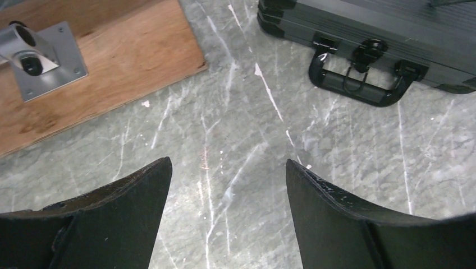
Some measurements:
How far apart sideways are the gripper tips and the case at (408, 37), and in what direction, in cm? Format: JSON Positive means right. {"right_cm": 20.9}
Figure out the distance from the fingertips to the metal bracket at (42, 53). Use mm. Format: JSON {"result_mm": 342}
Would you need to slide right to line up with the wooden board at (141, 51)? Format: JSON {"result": false}
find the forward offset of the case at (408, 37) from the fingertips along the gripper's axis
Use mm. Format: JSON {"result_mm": 192}
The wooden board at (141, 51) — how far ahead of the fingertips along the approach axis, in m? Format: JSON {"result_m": 0.249}
